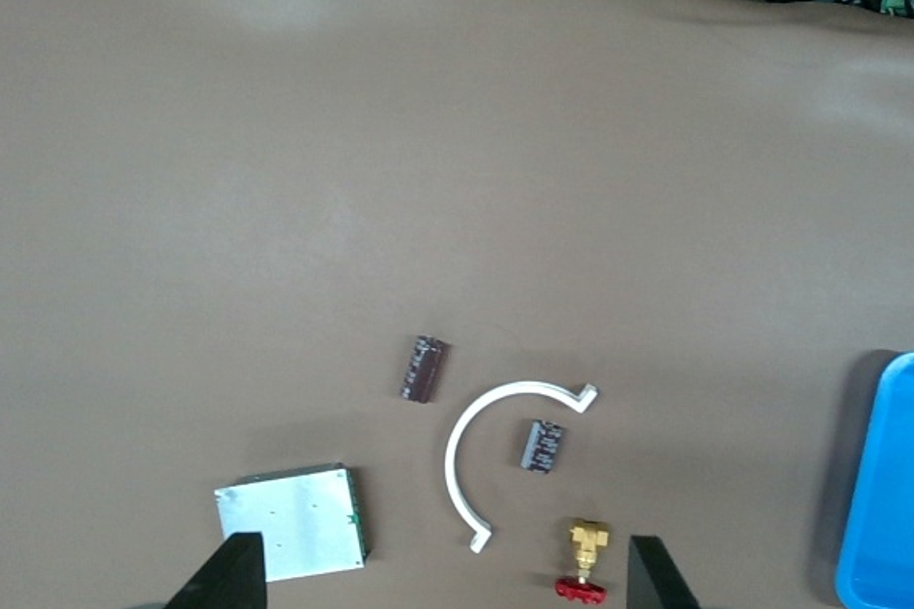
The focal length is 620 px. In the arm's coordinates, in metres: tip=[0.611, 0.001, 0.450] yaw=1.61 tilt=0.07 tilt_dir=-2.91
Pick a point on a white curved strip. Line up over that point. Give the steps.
White curved strip: at (580, 401)
Where the gripper would land: (482, 390)
Gap right in the picture ≈ 0.096 m
Gap up in the picture ≈ -0.011 m
Picture right, in the arm's axes = (cos(yaw), sin(yaw)) = (cos(1.61), sin(1.61)) = (-0.039, 0.999)
Picture up, in the arm's axes = (-sin(yaw), cos(yaw)) = (-0.999, -0.039)
Move = gap right × picture right + gap up × picture up = 0.096 × (-0.039, 0.999) + (-0.011) × (-0.999, -0.039) = (0.007, 0.096) m
New position = tip + move = (0.611, 0.001) + (0.007, 0.096) = (0.618, 0.097) m
Distance to move = √(0.007² + 0.096²) = 0.096 m
Lined up to begin with (within 0.02 m)? 0.096 ≥ 0.02, so no
